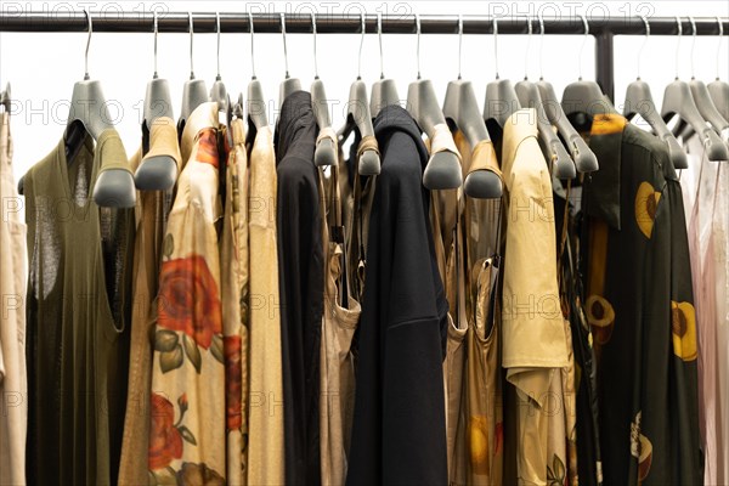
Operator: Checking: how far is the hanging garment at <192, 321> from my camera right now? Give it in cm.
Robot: around 187cm
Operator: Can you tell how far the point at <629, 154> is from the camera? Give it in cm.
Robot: around 205cm
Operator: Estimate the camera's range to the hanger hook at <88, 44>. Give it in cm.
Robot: around 206cm
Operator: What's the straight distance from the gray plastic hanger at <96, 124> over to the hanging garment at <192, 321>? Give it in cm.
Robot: around 31cm
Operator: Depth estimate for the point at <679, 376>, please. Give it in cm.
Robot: around 199cm
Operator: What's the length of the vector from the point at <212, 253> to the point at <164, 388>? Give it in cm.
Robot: around 18cm
